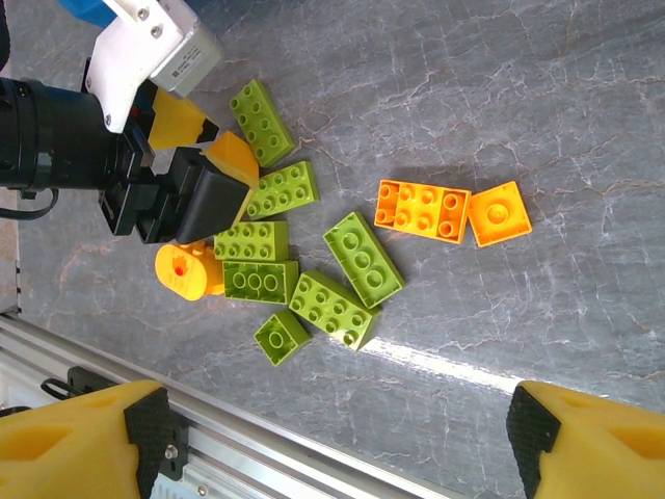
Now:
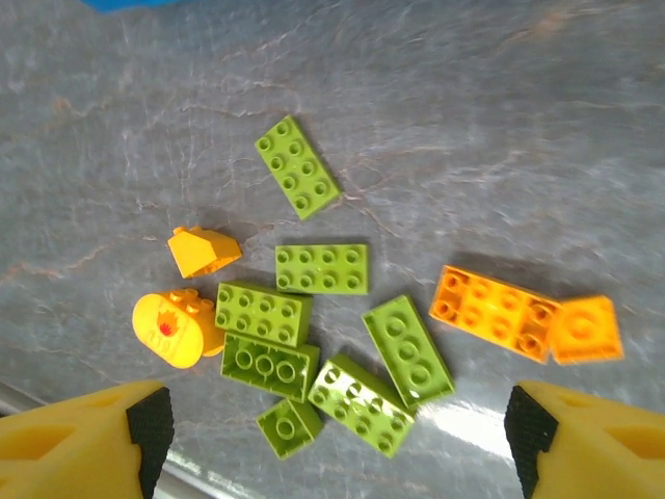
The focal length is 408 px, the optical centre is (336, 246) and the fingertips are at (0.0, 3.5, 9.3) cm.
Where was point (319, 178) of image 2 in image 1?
[274, 128]
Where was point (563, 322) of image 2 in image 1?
[481, 211]
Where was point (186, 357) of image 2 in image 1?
[196, 290]
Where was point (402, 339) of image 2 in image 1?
[358, 250]
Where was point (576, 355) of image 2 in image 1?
[495, 237]
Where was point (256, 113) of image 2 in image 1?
[229, 87]
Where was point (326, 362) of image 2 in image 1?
[300, 275]
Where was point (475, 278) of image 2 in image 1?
[402, 184]
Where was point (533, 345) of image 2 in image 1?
[449, 230]
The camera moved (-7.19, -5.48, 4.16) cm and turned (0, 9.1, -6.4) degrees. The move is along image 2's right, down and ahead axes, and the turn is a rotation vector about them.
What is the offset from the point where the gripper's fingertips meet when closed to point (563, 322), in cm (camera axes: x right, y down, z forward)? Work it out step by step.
Match in image 1: (481, 211)
Lens distortion: small
With the camera's turn undone = (481, 211) rotated by (0, -9.1, 6.4) degrees = (414, 225)
Parallax in x = 414 - 563 = -149 px
Pixels from centre = 414 - 336 = 78 px
Depth = (focal length * move right - pixels from centre * move ahead) / parallax = (408 * (-7.19) - 78 * 4.16) / (-149) = (-2933.52 - 324.48) / (-149) = -3258 / (-149) = 21.9 cm
Right of the camera: about 12.4 cm
Down from the camera: about 4.1 cm
Offset = (right, down, depth) - fingertips = (12.4, 4.1, 21.9) - (0.0, 3.5, 9.3) = (12.4, 0.6, 12.6) cm
Between the fingers? no
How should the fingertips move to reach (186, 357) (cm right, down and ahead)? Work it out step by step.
Match in image 1: (196, 290)
Lens distortion: small
With the camera's turn undone = (196, 290) rotated by (0, -9.1, 6.4) degrees = (114, 272)
Parallax in y = 272 - 357 = -85 px
Pixels from centre = 272 - 246 = 26 px
Depth = (focal length * move down - pixels from centre * move ahead) / parallax = (408 * (-5.48) - 26 * 4.16) / (-85) = (-2235.84 - 108.16) / (-85) = -2344 / (-85) = 27.6 cm
Right of the camera: about -10.3 cm
Down from the camera: about 7.6 cm
Offset = (right, down, depth) - fingertips = (-10.3, 7.6, 27.6) - (0.0, 3.5, 9.3) = (-10.3, 4.1, 18.3) cm
Between the fingers? no
